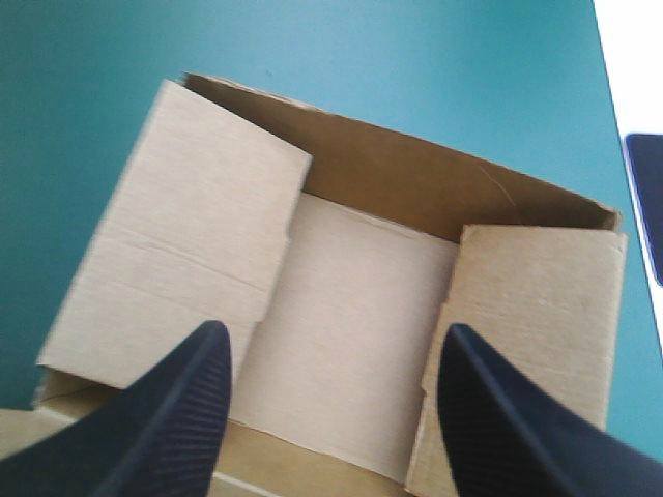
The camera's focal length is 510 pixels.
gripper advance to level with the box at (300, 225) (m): 0.283
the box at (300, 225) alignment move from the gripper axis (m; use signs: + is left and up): (0.026, -0.073)
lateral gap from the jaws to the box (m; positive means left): 0.026
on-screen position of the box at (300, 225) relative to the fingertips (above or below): above
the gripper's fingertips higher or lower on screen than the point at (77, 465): higher
